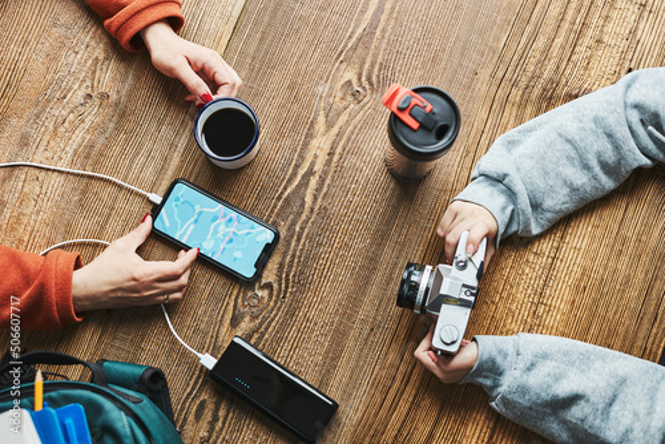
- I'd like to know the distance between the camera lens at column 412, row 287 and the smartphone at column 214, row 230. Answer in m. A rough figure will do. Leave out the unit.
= 0.26
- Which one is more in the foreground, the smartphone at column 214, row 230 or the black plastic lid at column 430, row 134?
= black plastic lid
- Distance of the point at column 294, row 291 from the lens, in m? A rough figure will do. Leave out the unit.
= 0.81
